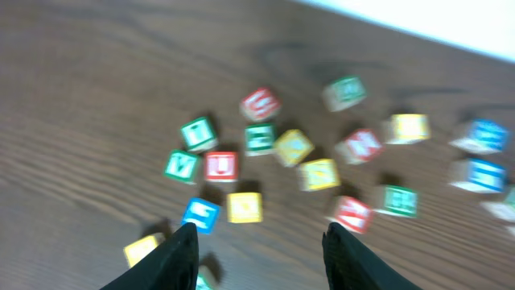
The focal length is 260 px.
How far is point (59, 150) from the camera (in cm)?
30.8
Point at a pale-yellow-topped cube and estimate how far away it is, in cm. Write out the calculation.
Position in the image: (244, 202)
Edge pixels: (228, 207), (261, 207)
Span in the image = 261 − 228 = 33 px
Actual span ≈ 3.5 cm
Depth = focal length × actual span ÷ span in the image = 260 × 3.5 ÷ 33 = 27.6 cm
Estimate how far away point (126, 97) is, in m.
0.33
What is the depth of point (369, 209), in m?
0.31
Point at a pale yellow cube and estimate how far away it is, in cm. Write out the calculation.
Position in the image: (319, 170)
Edge pixels: (315, 160), (321, 188)
Span in the image = √((321 − 315)² + (188 − 160)²) = 29 px
Actual span ≈ 3.1 cm
Depth = focal length × actual span ÷ span in the image = 260 × 3.1 ÷ 29 = 27.8 cm
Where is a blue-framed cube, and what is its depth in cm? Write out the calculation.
Position in the image: (203, 210)
Edge pixels: (186, 209), (215, 221)
Span in the image = √((215 − 186)² + (221 − 209)²) = 31 px
Actual span ≈ 3.3 cm
Depth = focal length × actual span ÷ span in the image = 260 × 3.3 ÷ 31 = 27.7 cm
